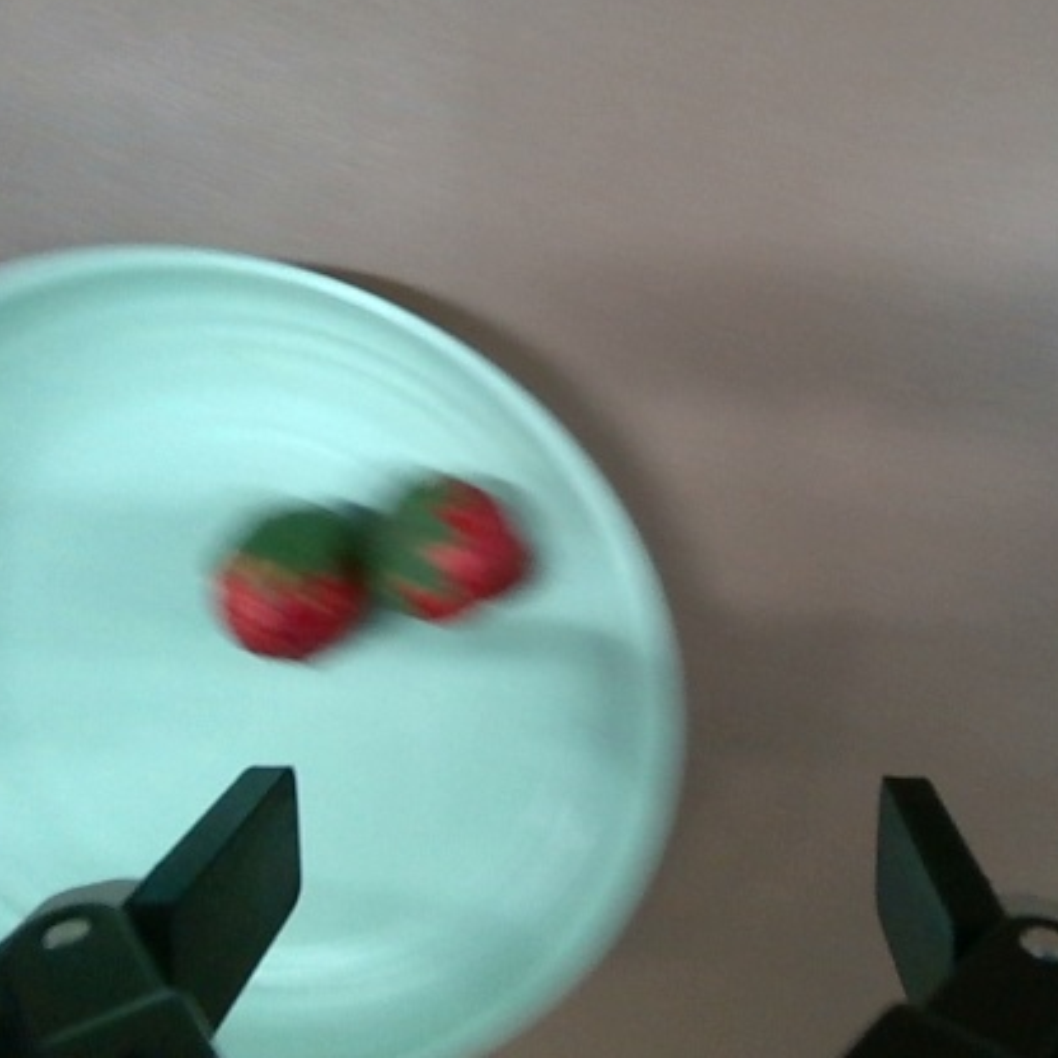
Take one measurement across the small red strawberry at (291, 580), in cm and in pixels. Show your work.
Real size ~ 3.1 cm
Opposite edges: (280, 511), (304, 656)
Apparent size = sqrt((304 - 280)**2 + (656 - 511)**2) = 147 px
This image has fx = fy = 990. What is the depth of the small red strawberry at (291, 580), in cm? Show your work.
Distance from the camera = focal length * real size / apparent size = 990 * 3.1 / 147 = 20.9 cm
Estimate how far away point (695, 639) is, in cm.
23.8
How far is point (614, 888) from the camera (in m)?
0.22
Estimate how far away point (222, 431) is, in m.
0.22
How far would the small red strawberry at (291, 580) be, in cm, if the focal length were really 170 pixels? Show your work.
Distance from the camera = focal length * real size / apparent size = 170 * 3.1 / 147 = 3.6 cm
